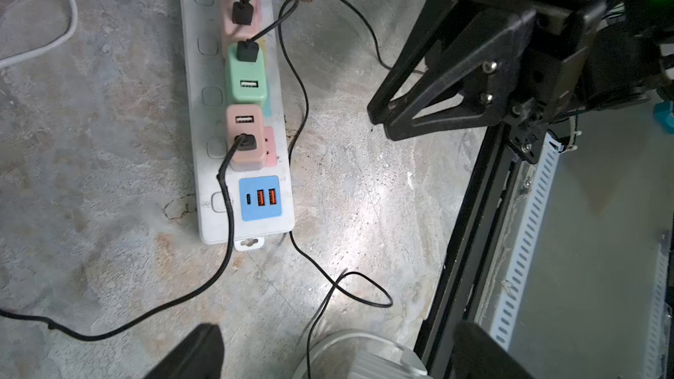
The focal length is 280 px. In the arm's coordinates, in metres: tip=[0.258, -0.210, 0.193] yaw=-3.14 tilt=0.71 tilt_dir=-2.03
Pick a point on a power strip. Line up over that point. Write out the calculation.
Power strip: pixel (200, 95)
Where the gripper would land: (267, 262)
Offset right in the picture ≈ -0.063 m
Offset up in the picture ≈ 0.131 m
Picture right, in the arm's axes = (cos(yaw), sin(yaw)) = (cos(-3.14), sin(-3.14)) = (-1.000, -0.002)
Picture up, in the arm's axes = (-sin(yaw), cos(yaw)) = (0.002, -1.000)
Move = offset right · picture right + offset up · picture up = -0.063 · (-1.000, -0.002) + 0.131 · (0.002, -1.000) = (0.063, -0.131) m
Target = tip + move = (0.258, -0.210) + (0.063, -0.131) = (0.321, -0.341) m
Length of the move = √(0.063² + (-0.131)²) = 0.145 m
Lined up already (within 0.02 m)? 0.145 ≥ 0.02, so no
